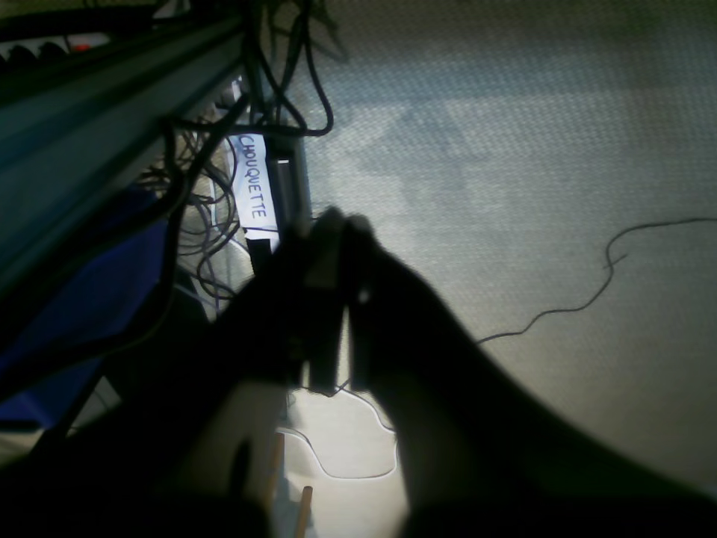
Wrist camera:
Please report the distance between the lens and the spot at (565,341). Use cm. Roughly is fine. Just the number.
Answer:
87
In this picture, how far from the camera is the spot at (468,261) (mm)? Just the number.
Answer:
756
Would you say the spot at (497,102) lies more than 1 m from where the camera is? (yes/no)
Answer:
No.
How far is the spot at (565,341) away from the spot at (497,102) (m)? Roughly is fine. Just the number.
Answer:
0.52
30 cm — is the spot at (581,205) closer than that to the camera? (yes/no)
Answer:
No.
